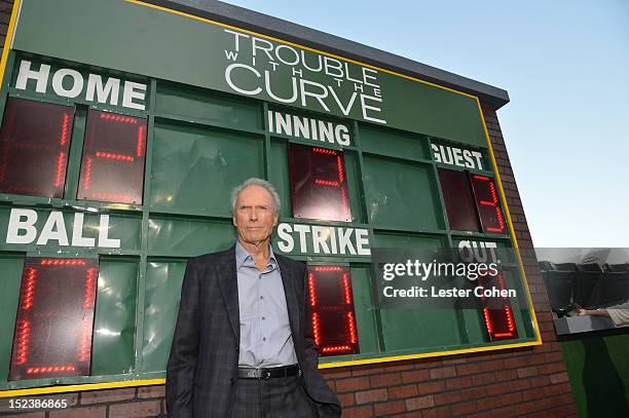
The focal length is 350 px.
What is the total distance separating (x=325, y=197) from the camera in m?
3.15

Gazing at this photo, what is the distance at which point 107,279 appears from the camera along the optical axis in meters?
2.40

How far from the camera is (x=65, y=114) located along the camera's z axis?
2.52 metres

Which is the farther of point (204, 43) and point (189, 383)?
point (204, 43)

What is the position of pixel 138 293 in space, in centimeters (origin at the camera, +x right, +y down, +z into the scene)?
(-119, 57, 237)

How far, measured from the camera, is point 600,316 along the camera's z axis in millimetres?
4238

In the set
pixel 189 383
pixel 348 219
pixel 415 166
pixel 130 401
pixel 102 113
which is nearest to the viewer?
pixel 189 383

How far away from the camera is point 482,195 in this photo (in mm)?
3992

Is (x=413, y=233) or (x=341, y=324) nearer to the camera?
(x=341, y=324)

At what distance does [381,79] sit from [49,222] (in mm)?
3446

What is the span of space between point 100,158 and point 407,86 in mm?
3322

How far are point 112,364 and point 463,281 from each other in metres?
3.04

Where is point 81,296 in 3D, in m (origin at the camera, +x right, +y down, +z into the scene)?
(-1.43, 0.54, 2.16)

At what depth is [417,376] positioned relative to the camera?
121 inches

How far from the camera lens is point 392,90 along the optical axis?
406 centimetres

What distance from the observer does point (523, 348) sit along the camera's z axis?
12.1 ft

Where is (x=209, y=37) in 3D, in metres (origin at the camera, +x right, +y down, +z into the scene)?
(-0.99, -1.61, 3.30)

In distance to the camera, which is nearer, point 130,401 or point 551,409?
point 130,401

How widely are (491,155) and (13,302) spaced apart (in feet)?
15.8

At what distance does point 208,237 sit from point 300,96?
169cm

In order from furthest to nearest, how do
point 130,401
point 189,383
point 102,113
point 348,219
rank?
point 348,219 > point 102,113 > point 130,401 > point 189,383

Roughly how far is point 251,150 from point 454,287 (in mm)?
2353

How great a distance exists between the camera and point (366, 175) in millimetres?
3568
